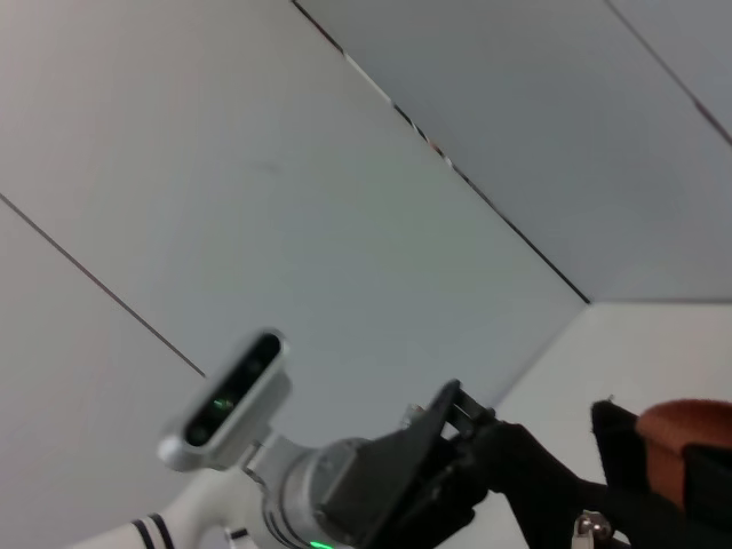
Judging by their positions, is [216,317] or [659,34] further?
[216,317]

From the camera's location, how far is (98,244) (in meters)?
0.795

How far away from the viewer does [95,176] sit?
79.5 centimetres

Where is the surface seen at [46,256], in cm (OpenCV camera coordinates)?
(-36.5, -2.2, 78.1)

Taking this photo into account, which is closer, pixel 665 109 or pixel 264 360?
pixel 264 360

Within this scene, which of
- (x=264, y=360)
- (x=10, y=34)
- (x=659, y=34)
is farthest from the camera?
(x=10, y=34)

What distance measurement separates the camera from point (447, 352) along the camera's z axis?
89.2 cm

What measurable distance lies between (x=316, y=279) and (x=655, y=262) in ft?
1.266

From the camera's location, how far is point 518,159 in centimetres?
76.0

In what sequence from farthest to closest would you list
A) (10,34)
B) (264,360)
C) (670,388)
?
(10,34)
(670,388)
(264,360)

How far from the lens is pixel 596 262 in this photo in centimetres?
81.7

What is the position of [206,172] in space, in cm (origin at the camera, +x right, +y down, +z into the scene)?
(-19.7, -12.3, 82.0)

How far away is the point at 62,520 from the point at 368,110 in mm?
599

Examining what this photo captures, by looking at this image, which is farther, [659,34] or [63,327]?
[63,327]

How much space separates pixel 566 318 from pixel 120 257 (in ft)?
1.861

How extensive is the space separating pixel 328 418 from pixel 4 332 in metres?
0.381

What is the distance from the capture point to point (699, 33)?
47.3 cm

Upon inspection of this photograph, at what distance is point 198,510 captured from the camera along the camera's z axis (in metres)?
0.419

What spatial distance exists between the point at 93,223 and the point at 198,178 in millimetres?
128

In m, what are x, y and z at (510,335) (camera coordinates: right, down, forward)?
(0.180, 0.078, 0.909)

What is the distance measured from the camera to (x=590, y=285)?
876 mm

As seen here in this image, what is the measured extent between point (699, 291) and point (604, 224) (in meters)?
0.114

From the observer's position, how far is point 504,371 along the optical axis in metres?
0.909
